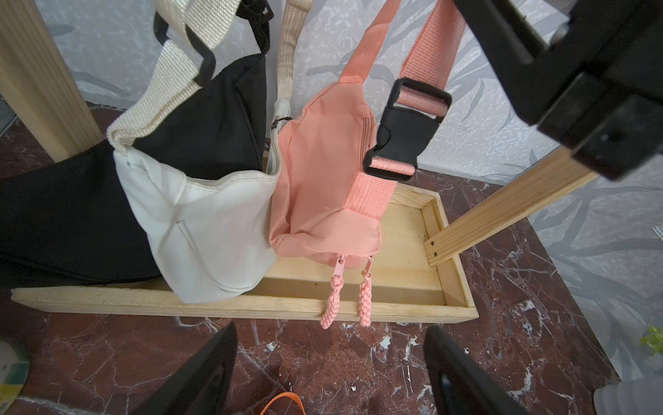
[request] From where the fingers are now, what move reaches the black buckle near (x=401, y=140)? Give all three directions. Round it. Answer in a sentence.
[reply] I'd say 0.05 meters right, 0.05 meters up and 0.10 meters forward.
